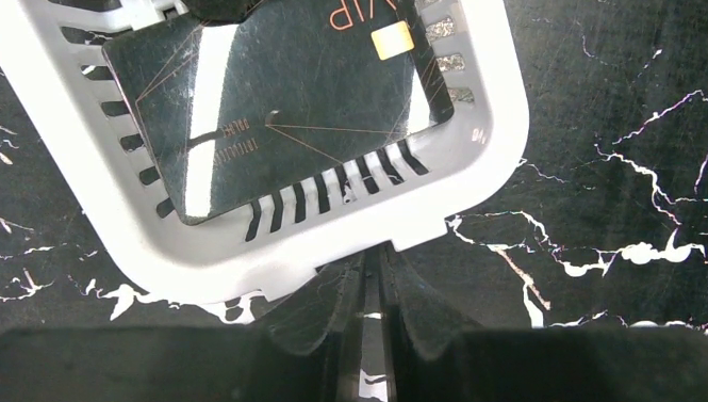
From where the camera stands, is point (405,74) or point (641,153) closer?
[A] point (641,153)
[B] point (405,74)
[B]
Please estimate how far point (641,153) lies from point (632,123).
1.2 centimetres
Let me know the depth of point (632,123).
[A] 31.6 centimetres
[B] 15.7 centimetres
[B]
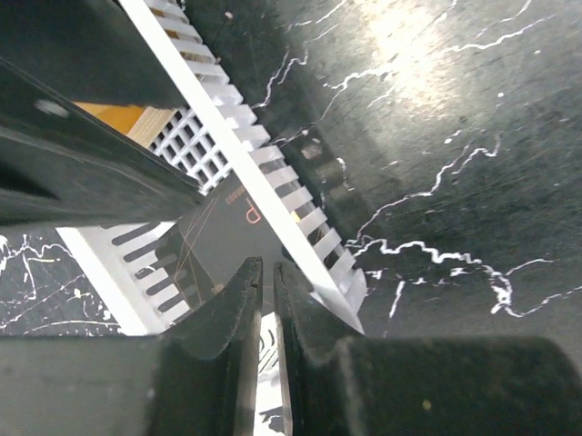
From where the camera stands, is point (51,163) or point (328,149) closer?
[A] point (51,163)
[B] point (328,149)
[A]
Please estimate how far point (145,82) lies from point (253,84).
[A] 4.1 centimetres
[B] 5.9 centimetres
[A]
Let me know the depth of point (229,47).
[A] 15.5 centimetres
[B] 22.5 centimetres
[A]
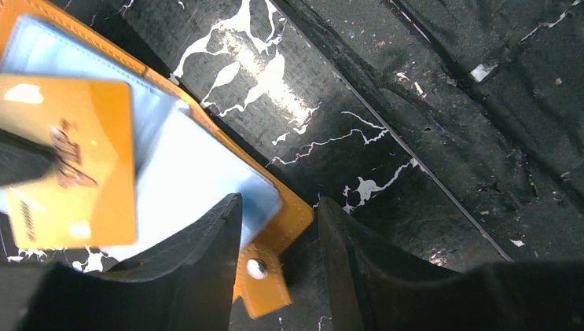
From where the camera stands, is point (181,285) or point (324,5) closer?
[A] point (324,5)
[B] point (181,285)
[B]
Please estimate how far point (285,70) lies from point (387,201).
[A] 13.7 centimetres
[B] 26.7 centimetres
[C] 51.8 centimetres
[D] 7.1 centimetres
[D]
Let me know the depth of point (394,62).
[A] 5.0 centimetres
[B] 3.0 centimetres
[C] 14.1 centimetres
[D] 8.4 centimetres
[C]
